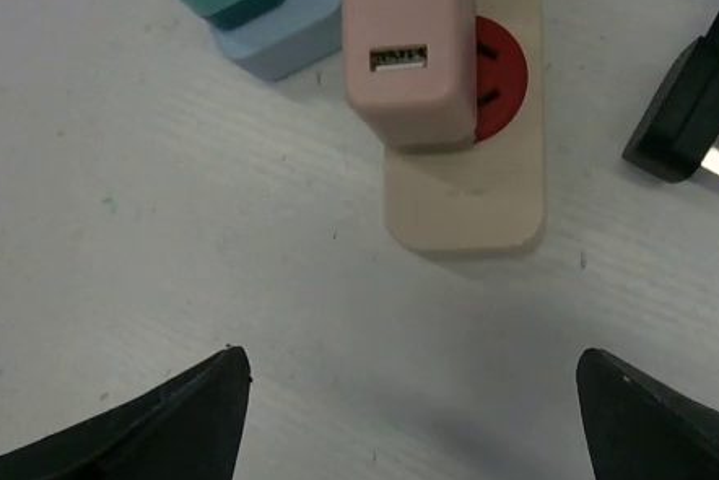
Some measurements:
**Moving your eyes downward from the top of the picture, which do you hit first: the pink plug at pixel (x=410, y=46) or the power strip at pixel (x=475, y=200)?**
The pink plug.

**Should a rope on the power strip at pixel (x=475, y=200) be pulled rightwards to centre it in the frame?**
No.

